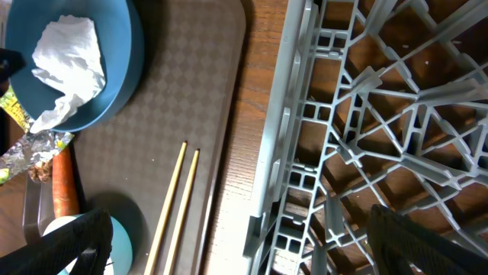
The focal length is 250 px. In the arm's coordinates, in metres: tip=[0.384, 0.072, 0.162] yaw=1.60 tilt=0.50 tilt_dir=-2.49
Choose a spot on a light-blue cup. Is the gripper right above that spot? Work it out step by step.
Light-blue cup: at (120, 254)
Spot straight below the gripper: (284, 173)
Offset right in the picture ≈ -0.213 m
Offset up in the picture ≈ -0.126 m
Picture right, in the arm's axes = (cos(yaw), sin(yaw)) = (cos(1.60), sin(1.60)) = (-0.029, 1.000)
Picture up, in the arm's axes = (-sin(yaw), cos(yaw)) = (-1.000, -0.029)
Move = offset right × picture right + offset up × picture up = -0.213 × (-0.029, 1.000) + (-0.126) × (-1.000, -0.029) = (0.132, -0.209) m
New position = tip + move = (0.384, 0.072) + (0.132, -0.209) = (0.516, -0.137) m
Distance to move = √(0.132² + (-0.209)²) = 0.247 m
Lined up (within 0.02 m)? 0.247 ≥ 0.02, so no
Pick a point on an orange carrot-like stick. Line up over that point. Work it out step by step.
Orange carrot-like stick: at (65, 198)
Spot straight below the gripper: (284, 173)
Offset right in the picture ≈ -0.305 m
Offset up in the picture ≈ -0.062 m
Picture right, in the arm's axes = (cos(yaw), sin(yaw)) = (cos(1.60), sin(1.60)) = (-0.029, 1.000)
Picture up, in the arm's axes = (-sin(yaw), cos(yaw)) = (-1.000, -0.029)
Move = offset right × picture right + offset up × picture up = -0.305 × (-0.029, 1.000) + (-0.062) × (-1.000, -0.029) = (0.071, -0.303) m
New position = tip + move = (0.384, 0.072) + (0.071, -0.303) = (0.455, -0.231) m
Distance to move = √(0.071² + (-0.303)²) = 0.311 m
Already lined up (within 0.02 m)? 0.311 ≥ 0.02, so no
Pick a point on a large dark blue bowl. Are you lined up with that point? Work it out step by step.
Large dark blue bowl: at (112, 14)
Spot straight below the gripper: (284, 173)
Offset right in the picture ≈ -0.225 m
Offset up in the picture ≈ 0.181 m
Picture right, in the arm's axes = (cos(yaw), sin(yaw)) = (cos(1.60), sin(1.60)) = (-0.029, 1.000)
Picture up, in the arm's axes = (-sin(yaw), cos(yaw)) = (-1.000, -0.029)
Move = offset right × picture right + offset up × picture up = -0.225 × (-0.029, 1.000) + 0.181 × (-1.000, -0.029) = (-0.174, -0.230) m
New position = tip + move = (0.384, 0.072) + (-0.174, -0.230) = (0.210, -0.158) m
Distance to move = √((-0.174)² + (-0.230)²) = 0.288 m
Lined up (within 0.02 m)? 0.288 ≥ 0.02, so no
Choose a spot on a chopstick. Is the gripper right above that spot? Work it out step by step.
Chopstick: at (168, 199)
Spot straight below the gripper: (284, 173)
Offset right in the picture ≈ -0.148 m
Offset up in the picture ≈ -0.051 m
Picture right, in the arm's axes = (cos(yaw), sin(yaw)) = (cos(1.60), sin(1.60)) = (-0.029, 1.000)
Picture up, in the arm's axes = (-sin(yaw), cos(yaw)) = (-1.000, -0.029)
Move = offset right × picture right + offset up × picture up = -0.148 × (-0.029, 1.000) + (-0.051) × (-1.000, -0.029) = (0.055, -0.147) m
New position = tip + move = (0.384, 0.072) + (0.055, -0.147) = (0.439, -0.075) m
Distance to move = √(0.055² + (-0.147)²) = 0.157 m
Lined up (within 0.02 m)? 0.157 ≥ 0.02, so no
